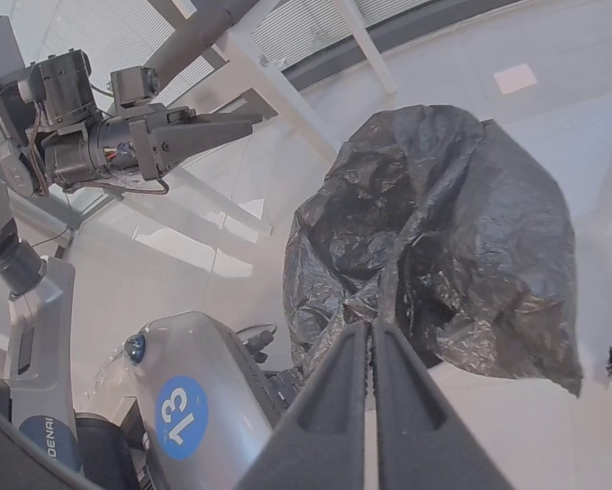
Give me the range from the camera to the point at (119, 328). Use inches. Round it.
approximately 44 inches
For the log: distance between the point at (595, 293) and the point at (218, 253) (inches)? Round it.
approximately 34 inches
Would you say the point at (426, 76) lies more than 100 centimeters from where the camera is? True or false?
false
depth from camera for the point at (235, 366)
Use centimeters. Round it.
approximately 35 centimeters
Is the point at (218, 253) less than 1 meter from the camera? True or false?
true
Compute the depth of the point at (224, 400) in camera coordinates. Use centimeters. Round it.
approximately 31 centimeters
